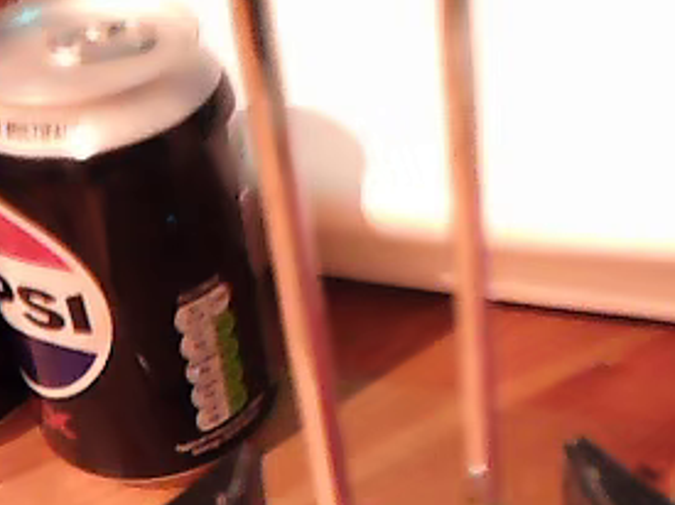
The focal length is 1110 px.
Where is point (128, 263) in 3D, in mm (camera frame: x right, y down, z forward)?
(-45, 2, 243)

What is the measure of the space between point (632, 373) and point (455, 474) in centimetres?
6.1

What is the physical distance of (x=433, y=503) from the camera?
0.278 meters

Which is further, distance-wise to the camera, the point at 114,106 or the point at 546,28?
the point at 546,28

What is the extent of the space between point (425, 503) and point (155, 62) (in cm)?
12.6

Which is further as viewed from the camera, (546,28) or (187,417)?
(546,28)

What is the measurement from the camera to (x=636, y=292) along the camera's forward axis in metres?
0.297

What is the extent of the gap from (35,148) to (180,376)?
0.067 metres

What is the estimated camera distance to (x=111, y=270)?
24.3 centimetres

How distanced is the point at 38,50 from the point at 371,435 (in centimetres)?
13.1

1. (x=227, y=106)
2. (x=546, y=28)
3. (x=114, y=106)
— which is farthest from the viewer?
(x=546, y=28)

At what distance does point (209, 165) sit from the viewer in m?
0.246

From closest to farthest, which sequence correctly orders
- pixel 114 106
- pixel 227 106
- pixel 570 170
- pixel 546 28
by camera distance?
pixel 114 106 < pixel 227 106 < pixel 570 170 < pixel 546 28

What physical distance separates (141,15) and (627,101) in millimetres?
125

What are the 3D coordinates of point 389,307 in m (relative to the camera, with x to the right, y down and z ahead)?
(0.016, 0.017, 0.341)

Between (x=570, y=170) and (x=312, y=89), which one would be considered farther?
(x=312, y=89)

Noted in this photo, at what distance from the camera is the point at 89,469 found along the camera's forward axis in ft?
0.929

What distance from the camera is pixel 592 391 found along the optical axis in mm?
304

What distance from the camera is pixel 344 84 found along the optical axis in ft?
1.020

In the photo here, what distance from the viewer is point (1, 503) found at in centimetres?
29.0

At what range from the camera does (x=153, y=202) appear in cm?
23.8

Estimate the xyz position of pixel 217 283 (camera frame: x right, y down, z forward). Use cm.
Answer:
(-2.8, 0.7, 25.8)

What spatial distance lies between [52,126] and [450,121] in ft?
0.349
